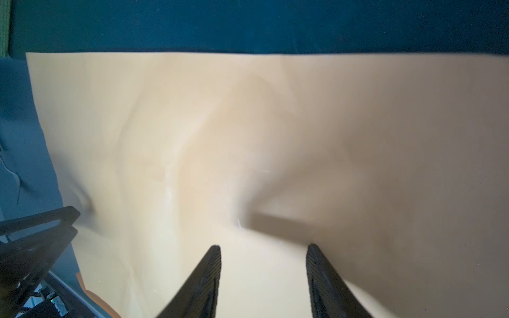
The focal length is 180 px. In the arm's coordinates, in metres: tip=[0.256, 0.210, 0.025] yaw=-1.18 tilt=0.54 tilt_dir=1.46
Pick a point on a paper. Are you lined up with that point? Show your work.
Paper: at (358, 148)
Where the gripper would land: (271, 238)
Error right in the image ~ 0.040 m
Error up in the image ~ 0.056 m
Image right, in the arm's axes = (cos(yaw), sin(yaw)) = (cos(-1.18), sin(-1.18)) = (0.381, -0.925)
Image up, in the arm's axes = (-sin(yaw), cos(yaw)) = (0.925, 0.381)
Move = error right * image right + error up * image up = 0.040 * (0.381, -0.925) + 0.056 * (0.925, 0.381) = (0.067, -0.016) m
Goal = tip + move = (0.256, 0.210) + (0.067, -0.016) = (0.323, 0.194) m
Length of the move = sqrt(0.067**2 + (-0.016)**2) = 0.069 m
Lined up (within 0.02 m)? 0.069 >= 0.02, so no
